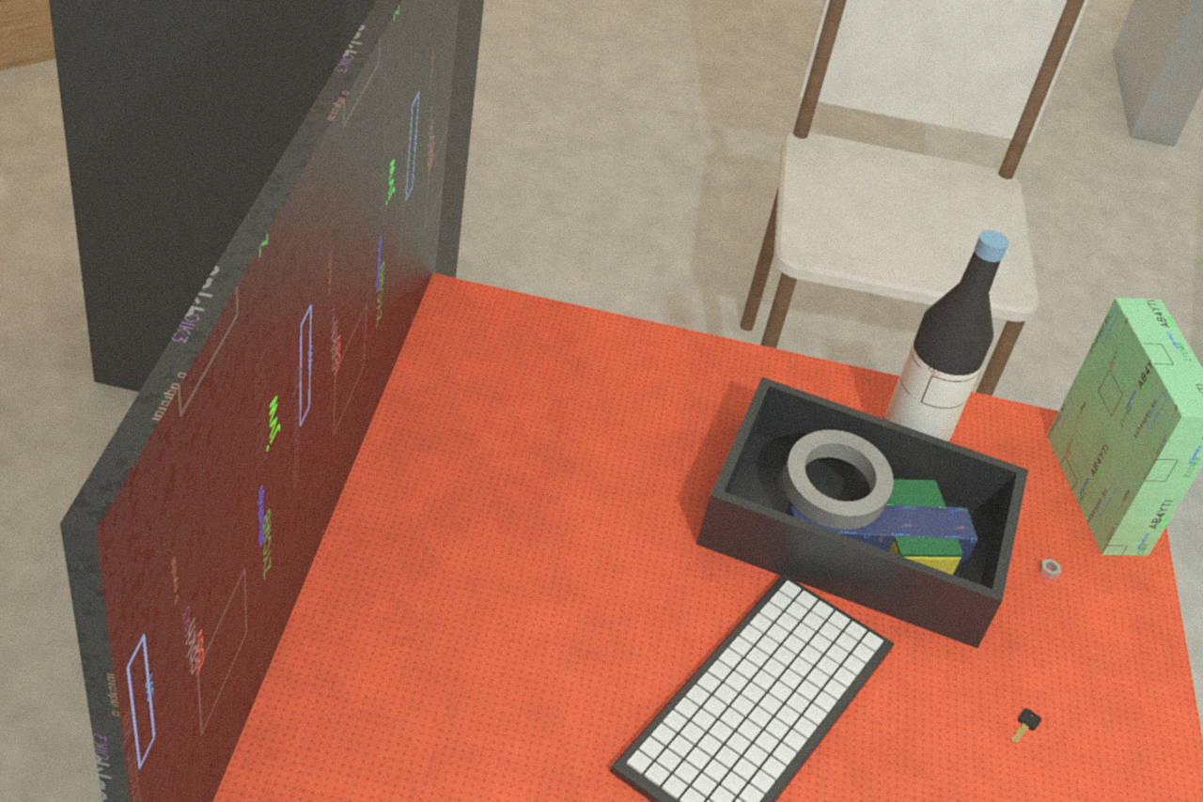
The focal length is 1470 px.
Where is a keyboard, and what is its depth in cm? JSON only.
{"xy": [756, 703], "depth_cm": 136.4}
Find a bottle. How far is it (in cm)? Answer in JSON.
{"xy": [949, 347], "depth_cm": 152.0}
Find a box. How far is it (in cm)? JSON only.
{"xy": [1132, 426], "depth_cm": 154.1}
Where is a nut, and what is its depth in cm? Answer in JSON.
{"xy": [1051, 566], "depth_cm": 156.4}
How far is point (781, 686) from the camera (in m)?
1.380
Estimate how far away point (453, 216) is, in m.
2.475
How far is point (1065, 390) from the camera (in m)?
2.977
